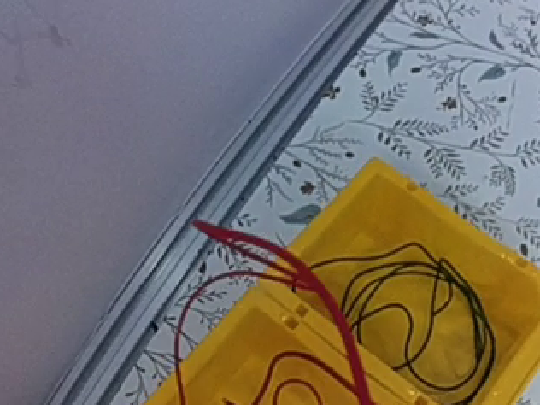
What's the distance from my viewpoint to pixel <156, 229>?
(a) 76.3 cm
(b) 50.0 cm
b
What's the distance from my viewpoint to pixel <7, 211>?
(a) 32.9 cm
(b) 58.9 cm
a
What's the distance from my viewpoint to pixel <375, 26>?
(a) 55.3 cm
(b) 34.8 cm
a
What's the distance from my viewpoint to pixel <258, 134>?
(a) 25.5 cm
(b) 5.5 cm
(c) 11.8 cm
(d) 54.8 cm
d
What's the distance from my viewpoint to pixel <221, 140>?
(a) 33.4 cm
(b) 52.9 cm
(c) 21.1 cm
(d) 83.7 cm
b
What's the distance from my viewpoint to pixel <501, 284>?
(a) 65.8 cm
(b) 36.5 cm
b
